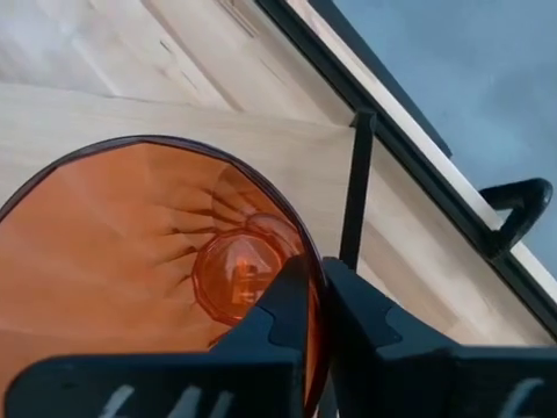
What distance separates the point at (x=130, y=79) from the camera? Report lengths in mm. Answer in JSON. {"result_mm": 415}
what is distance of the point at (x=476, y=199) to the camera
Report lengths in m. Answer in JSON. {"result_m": 0.392}
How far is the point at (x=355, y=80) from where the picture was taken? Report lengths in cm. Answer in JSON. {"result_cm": 40.2}
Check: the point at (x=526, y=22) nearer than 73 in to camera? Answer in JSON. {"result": true}
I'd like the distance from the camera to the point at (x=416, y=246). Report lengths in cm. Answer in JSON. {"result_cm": 39.6}
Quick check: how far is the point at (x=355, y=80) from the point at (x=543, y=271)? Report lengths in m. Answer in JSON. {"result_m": 0.280}
